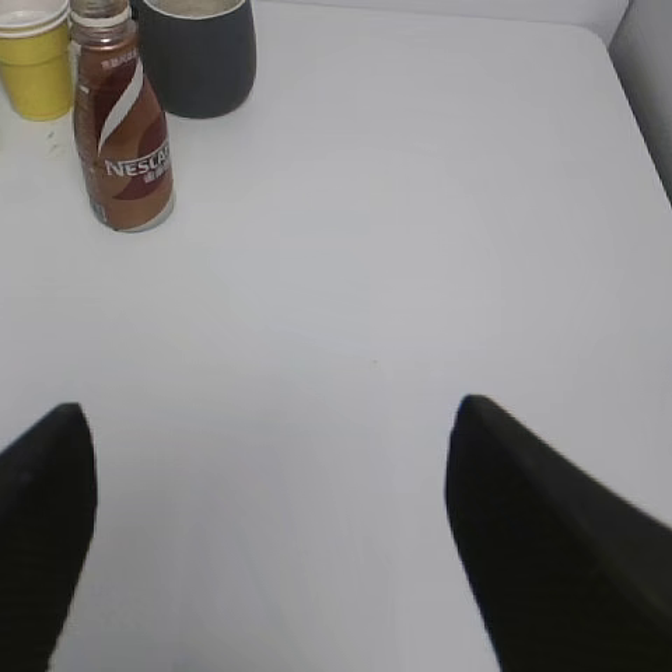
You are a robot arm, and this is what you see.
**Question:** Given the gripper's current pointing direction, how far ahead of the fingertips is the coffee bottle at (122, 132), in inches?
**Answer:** approximately 11.9 inches

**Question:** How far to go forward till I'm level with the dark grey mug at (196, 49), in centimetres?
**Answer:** approximately 41.0 centimetres

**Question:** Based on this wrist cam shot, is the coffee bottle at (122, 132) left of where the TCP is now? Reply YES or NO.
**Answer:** YES

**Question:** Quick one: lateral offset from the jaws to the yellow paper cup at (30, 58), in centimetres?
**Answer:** 15.9 centimetres left

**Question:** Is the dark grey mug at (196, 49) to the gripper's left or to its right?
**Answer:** left

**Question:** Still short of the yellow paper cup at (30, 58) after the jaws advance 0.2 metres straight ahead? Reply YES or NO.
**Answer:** YES

